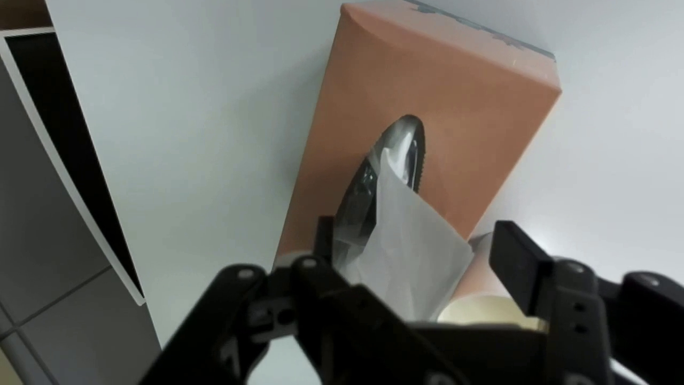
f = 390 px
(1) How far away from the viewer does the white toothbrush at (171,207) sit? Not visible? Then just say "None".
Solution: None
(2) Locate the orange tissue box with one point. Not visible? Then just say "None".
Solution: (453,107)
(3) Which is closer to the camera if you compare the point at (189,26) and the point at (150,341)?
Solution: the point at (189,26)
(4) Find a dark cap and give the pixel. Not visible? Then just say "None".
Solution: None
